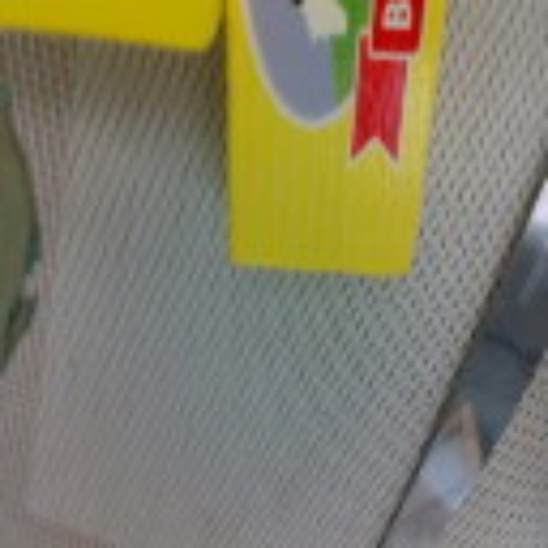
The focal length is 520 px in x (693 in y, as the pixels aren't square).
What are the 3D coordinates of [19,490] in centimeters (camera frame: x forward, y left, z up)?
(12.5, 6.0, -3.7)

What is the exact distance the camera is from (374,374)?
121 millimetres

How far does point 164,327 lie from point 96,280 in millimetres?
16

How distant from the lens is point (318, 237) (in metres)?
0.088

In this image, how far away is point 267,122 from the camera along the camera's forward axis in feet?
0.267

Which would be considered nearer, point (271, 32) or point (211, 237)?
point (271, 32)

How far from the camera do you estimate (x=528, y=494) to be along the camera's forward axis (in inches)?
5.34

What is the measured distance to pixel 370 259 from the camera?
0.090 m

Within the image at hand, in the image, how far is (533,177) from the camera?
107mm

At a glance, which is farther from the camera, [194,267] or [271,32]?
[194,267]

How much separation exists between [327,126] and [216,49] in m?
0.027

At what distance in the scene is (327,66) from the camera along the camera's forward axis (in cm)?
8.0

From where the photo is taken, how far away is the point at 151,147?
10.1cm

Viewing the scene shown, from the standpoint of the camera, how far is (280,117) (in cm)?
8.1

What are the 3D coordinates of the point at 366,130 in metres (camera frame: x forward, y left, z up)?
(0.083, -0.015, 0.018)

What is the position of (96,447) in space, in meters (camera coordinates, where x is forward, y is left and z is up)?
(0.122, 0.041, -0.029)

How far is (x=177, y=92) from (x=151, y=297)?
3.3 centimetres

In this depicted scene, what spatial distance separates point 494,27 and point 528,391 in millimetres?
64

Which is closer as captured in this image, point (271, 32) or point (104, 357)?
point (271, 32)

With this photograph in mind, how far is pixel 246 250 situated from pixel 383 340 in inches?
1.76
